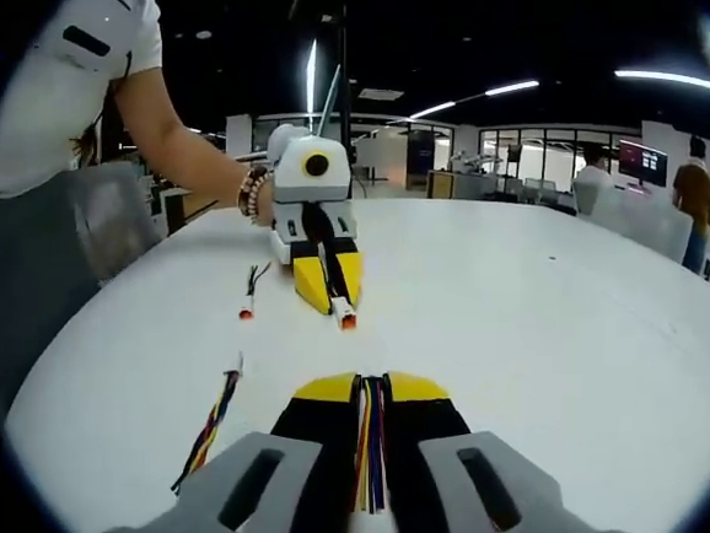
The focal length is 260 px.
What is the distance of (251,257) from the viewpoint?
0.295m

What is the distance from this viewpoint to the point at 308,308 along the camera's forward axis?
194mm

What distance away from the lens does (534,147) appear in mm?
4529

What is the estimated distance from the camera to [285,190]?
0.807 feet

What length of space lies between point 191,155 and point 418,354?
0.362 m

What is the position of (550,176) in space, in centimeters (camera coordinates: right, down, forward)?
(439.7, -203.2, 437.9)

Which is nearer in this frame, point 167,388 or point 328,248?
point 167,388

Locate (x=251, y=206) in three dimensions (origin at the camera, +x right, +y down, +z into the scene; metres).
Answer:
(-0.129, -0.073, 0.299)

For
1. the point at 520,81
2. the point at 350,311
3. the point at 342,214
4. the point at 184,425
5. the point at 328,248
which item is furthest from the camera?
the point at 520,81

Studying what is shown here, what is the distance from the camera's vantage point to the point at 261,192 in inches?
11.64

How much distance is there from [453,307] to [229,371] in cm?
16.5

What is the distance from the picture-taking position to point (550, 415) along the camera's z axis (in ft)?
0.285

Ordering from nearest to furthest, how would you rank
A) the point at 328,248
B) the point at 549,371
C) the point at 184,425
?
1. the point at 184,425
2. the point at 549,371
3. the point at 328,248

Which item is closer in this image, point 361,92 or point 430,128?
point 361,92

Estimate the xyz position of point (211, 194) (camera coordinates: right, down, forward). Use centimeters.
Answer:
(-19.6, -9.6, 30.7)

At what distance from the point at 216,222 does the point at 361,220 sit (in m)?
0.300

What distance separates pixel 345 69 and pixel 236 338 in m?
0.807

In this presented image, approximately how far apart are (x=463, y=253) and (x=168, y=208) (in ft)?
7.189

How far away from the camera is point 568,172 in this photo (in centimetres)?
398.9

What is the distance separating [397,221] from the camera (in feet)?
1.517

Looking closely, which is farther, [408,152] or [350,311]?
[408,152]

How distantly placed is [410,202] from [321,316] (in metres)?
0.576

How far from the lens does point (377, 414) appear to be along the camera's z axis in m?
0.102
